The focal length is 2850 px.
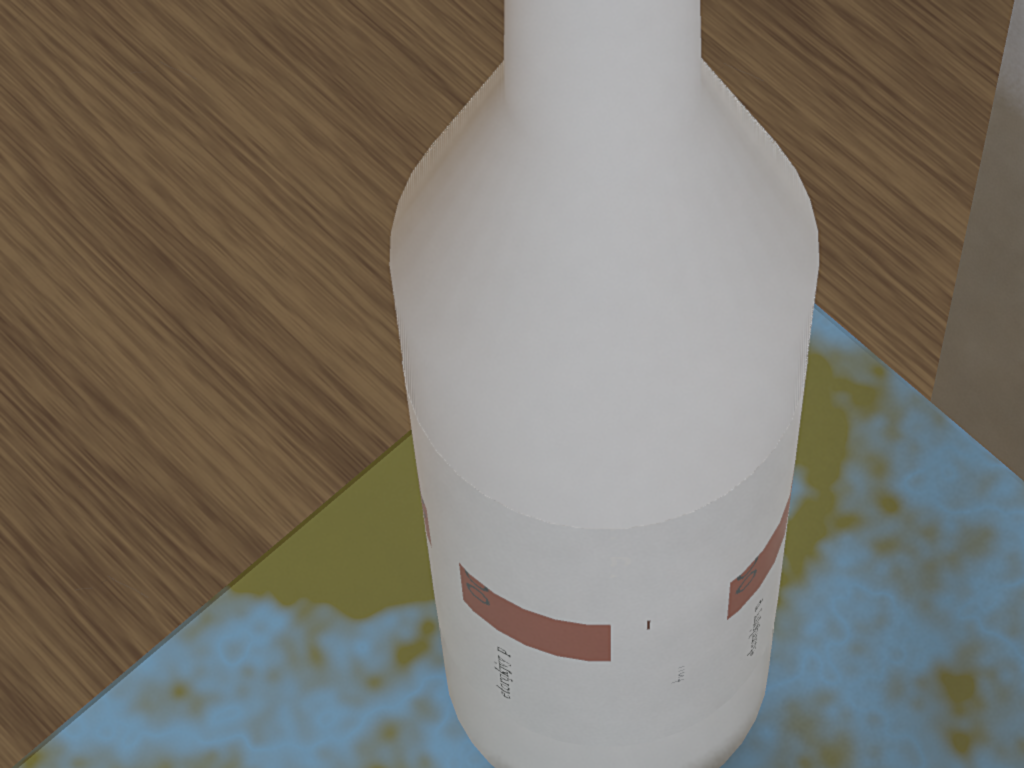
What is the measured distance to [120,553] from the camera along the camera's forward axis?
157.1 centimetres

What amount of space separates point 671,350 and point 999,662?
218 millimetres

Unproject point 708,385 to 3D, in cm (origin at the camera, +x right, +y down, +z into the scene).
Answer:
(3.3, 0.0, 48.4)

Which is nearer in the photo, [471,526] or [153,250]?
[471,526]

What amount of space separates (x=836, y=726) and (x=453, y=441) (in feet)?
0.596

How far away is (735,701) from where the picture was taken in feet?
2.050

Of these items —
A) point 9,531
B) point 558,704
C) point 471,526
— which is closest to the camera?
point 471,526

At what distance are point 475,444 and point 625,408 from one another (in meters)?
0.036

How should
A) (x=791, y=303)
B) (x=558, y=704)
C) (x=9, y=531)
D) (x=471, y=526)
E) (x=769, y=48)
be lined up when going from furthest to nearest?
1. (x=769, y=48)
2. (x=9, y=531)
3. (x=558, y=704)
4. (x=471, y=526)
5. (x=791, y=303)

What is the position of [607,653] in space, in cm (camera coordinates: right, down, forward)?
(1.9, 5.4, 56.9)

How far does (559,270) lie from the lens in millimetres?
465

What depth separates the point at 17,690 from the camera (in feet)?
5.033

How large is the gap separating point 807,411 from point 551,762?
0.394 feet

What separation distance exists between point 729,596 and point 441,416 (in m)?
0.087

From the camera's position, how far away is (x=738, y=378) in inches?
19.16

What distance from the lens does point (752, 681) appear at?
0.628 metres

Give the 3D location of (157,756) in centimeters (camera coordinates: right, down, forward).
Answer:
(-8.2, 8.6, 65.9)

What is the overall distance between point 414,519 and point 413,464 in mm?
15

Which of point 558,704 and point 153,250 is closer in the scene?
point 558,704

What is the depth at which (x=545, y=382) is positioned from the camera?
480mm

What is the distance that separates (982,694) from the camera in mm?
660

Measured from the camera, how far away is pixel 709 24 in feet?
5.660

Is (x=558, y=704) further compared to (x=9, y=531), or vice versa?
(x=9, y=531)
